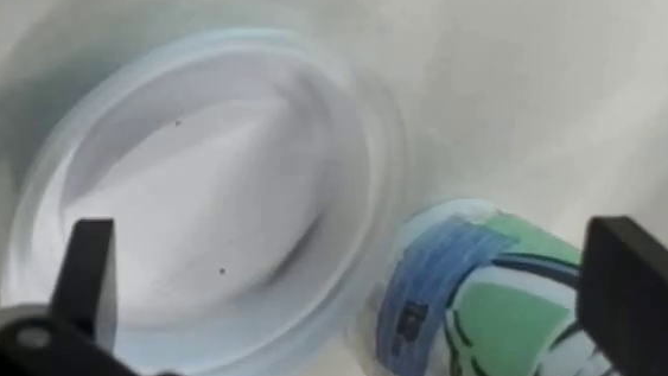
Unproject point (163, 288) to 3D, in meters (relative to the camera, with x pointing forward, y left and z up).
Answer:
(0.207, 0.041, -0.024)

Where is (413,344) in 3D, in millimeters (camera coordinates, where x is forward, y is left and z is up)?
(218, -18, -37)

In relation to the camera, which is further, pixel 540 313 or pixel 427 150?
pixel 427 150

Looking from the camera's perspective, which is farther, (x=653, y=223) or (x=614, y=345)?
(x=653, y=223)

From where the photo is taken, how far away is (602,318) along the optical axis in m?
0.16

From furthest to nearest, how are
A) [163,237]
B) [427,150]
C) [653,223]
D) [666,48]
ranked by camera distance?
[653,223] > [666,48] > [427,150] > [163,237]

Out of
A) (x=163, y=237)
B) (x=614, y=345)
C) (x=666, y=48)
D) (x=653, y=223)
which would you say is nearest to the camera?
(x=614, y=345)

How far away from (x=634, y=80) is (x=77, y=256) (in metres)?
0.18

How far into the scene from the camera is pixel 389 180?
0.23 m

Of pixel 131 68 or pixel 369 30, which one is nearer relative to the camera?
pixel 131 68

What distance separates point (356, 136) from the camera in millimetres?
215

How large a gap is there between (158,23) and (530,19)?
10.0 cm

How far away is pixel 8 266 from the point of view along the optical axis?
0.18 m

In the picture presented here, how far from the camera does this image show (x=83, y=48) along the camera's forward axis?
16.5cm

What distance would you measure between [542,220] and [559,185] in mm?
12

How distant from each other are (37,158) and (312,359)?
0.11 m

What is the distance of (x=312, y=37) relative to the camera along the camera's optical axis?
193 millimetres

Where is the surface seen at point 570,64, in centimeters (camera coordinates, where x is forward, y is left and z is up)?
(24.2, -6.1, 3.3)

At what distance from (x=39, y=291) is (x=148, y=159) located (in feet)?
0.13

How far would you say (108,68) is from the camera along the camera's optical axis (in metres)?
0.17

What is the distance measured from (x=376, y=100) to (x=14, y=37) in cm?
9.0

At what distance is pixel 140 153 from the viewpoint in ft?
0.61

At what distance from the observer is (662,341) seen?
0.475 feet
